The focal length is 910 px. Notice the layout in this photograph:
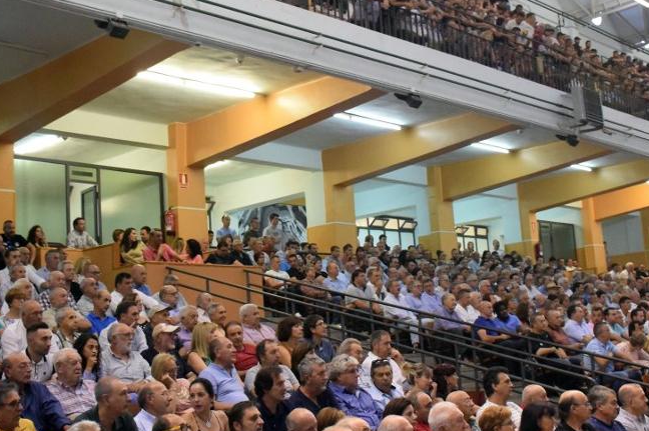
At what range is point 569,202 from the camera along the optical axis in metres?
22.5

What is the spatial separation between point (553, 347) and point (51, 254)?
552 cm

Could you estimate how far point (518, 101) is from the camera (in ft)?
49.4

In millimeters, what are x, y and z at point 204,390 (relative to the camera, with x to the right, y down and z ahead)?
(-724, 1058, 5558)

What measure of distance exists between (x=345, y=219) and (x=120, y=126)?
17.1ft

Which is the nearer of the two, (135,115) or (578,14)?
(135,115)

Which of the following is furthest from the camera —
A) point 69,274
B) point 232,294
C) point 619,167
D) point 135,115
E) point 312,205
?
point 619,167

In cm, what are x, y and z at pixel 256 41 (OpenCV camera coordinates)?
(-78, -202, 1052)

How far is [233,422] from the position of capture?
483 centimetres

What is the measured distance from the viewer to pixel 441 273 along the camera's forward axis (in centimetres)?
1454

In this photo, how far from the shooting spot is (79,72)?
422 inches

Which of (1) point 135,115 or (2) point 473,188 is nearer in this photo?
(1) point 135,115

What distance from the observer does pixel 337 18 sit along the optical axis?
11850 mm

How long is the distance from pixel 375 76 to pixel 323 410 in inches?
298

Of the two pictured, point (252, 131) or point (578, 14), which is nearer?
point (252, 131)

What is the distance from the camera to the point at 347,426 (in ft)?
13.8

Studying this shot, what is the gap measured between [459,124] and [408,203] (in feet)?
15.7

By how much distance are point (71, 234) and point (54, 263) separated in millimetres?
2928

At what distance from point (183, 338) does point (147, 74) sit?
5.08 metres

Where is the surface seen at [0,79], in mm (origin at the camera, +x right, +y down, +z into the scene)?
(-4208, -1771, 11794)

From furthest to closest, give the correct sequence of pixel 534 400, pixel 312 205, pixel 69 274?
pixel 312 205, pixel 69 274, pixel 534 400

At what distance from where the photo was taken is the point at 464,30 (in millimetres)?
14567

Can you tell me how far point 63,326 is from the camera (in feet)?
22.7
